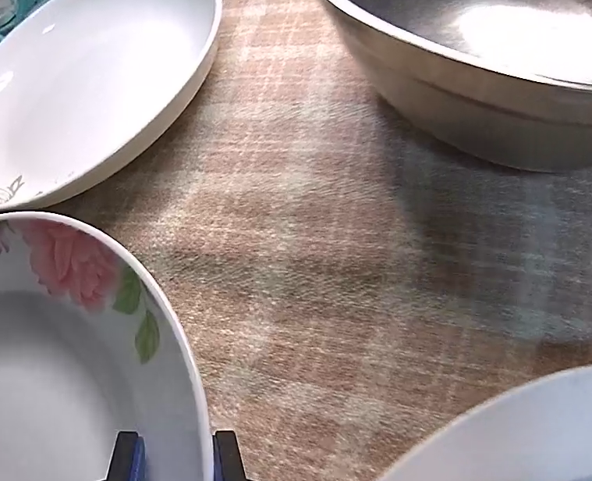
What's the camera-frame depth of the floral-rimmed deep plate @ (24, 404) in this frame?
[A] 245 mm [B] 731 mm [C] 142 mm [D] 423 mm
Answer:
[C] 142 mm
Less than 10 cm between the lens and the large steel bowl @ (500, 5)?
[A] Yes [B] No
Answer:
[B] No
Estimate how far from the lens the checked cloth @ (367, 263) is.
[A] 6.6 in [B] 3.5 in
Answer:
[A] 6.6 in
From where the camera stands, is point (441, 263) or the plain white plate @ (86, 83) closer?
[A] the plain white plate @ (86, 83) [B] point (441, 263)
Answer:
[B] point (441, 263)
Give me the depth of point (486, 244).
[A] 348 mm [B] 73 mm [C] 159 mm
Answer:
[C] 159 mm
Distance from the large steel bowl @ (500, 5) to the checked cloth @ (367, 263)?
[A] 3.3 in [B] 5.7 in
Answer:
[B] 5.7 in
